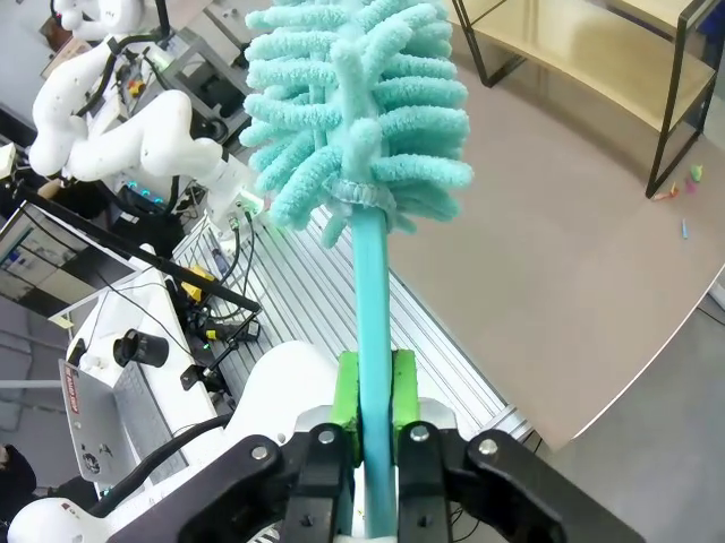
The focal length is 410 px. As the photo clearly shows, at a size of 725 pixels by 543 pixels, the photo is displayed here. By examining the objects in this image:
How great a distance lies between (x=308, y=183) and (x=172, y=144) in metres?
0.87

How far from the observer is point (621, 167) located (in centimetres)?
58.4

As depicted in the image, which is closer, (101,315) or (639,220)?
(639,220)

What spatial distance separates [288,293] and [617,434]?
3.896ft

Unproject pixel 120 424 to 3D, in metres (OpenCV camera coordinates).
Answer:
(-0.664, 0.400, 0.941)

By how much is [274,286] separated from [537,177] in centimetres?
66.2

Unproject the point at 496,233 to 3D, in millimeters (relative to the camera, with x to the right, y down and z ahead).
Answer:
(223, -76, 653)

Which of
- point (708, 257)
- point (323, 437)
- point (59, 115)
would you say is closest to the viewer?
point (323, 437)

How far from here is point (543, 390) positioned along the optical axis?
54.2 cm

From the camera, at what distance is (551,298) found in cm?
58.0

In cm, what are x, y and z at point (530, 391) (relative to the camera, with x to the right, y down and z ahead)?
(24.5, 16.4, 54.9)

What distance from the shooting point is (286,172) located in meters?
0.12

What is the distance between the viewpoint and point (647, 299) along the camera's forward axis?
50.8cm

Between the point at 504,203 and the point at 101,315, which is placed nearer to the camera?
the point at 504,203

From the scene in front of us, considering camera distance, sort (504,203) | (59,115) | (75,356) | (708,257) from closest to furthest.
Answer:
(708,257)
(504,203)
(59,115)
(75,356)

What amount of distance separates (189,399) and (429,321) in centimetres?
58.0

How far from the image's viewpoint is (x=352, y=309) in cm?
88.9

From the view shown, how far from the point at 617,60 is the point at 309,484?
2.215 ft

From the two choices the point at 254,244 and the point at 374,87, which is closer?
the point at 374,87

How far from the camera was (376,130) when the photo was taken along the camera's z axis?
4.06 inches

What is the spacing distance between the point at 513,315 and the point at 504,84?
1.584ft

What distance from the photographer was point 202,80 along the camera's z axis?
103.70 inches

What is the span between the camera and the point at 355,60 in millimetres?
97
